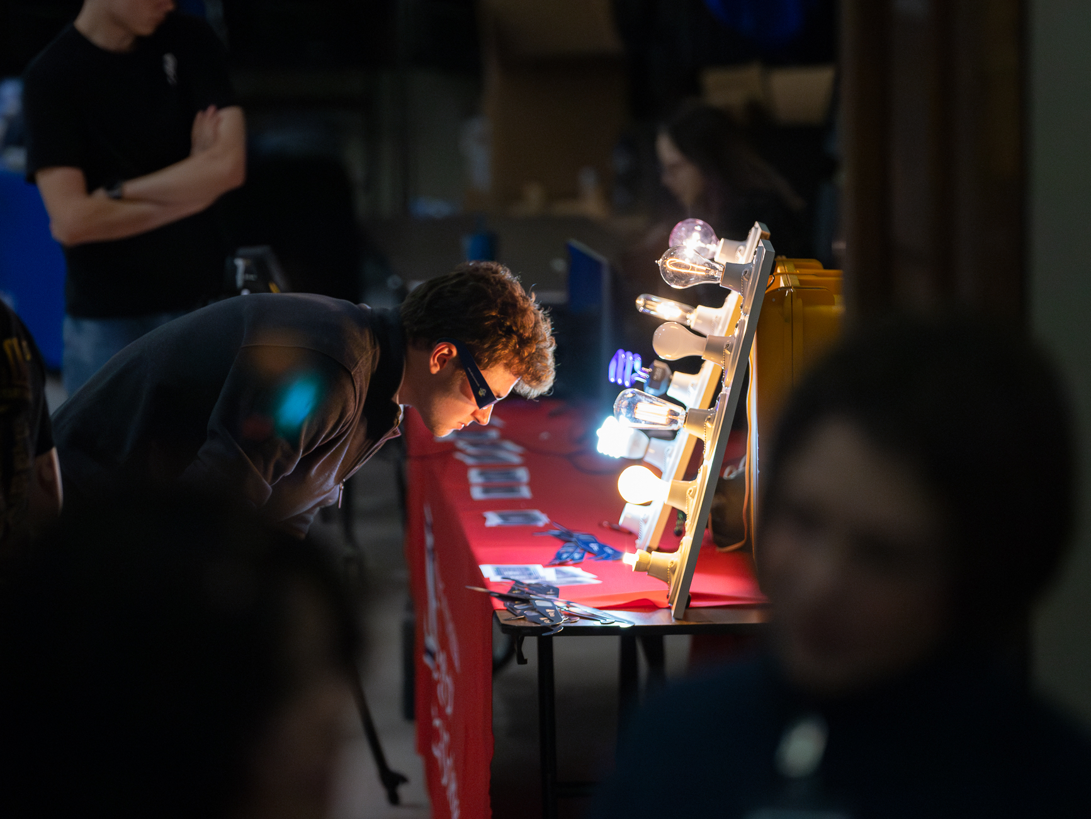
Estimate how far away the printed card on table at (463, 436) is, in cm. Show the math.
Opposite edges: (434, 438), (500, 434)
True span ≈ 12.2 cm
Span in the image = √((500 − 434)² + (438 − 434)²) = 66 px
Focal length ≈ 3550 px
Depth = focal length × true span / span in the image = 3550 × 12.2 / 66 = 656.2 cm
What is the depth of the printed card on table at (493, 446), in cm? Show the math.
Opposite edges: (455, 445), (523, 447)
True span ≈ 12.3 cm
Span in the image = √((523 − 455)² + (447 − 445)²) = 68 px
Depth = focal length × true span / span in the image = 3550 × 12.3 / 68 = 642.1 cm
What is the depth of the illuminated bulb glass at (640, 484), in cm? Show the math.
Opposite edges: (617, 483), (663, 483)
True span ≈ 7.1 cm
Span in the image = 663 − 617 = 46 px
Depth = focal length × true span / span in the image = 3550 × 7.1 / 46 = 547.9 cm
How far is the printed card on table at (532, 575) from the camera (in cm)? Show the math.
Opposite edges: (482, 571), (596, 578)
True span ≈ 17.4 cm
Span in the image = √((596 − 482)² + (578 − 571)²) = 114 px
Depth = focal length × true span / span in the image = 3550 × 17.4 / 114 = 541.8 cm
